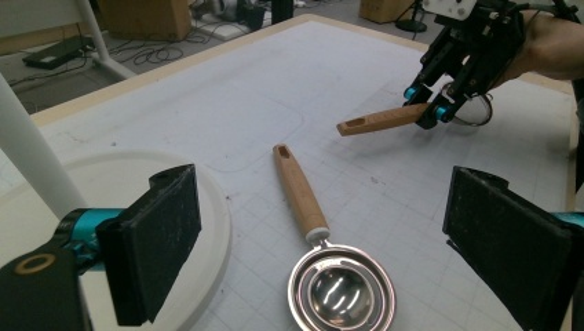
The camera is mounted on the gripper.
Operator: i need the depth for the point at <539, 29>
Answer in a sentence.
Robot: In camera coordinates, the point at <539, 29> has a depth of 0.29 m.
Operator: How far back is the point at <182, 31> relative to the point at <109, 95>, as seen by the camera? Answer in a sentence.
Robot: The front-to-back separation from the point at <109, 95> back to the point at <182, 31> is 1.82 m.
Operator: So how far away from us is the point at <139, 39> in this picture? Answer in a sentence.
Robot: The point at <139, 39> lies at roughly 2.21 m from the camera.
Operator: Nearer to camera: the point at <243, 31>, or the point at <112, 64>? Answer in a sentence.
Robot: Depth-wise, of the point at <243, 31> and the point at <112, 64>, the nearer is the point at <112, 64>.
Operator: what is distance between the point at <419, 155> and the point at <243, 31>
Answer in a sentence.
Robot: The distance from the point at <419, 155> to the point at <243, 31> is 2.32 m.
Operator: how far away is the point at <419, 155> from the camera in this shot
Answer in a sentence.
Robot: The point at <419, 155> sits 0.34 m from the camera.
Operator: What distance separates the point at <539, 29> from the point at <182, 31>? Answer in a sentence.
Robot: Measured in 3D, the distance from the point at <539, 29> to the point at <182, 31> is 2.37 m.
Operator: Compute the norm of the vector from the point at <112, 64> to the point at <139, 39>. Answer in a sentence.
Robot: A string stretched from the point at <112, 64> to the point at <139, 39> would measure 0.59 m.
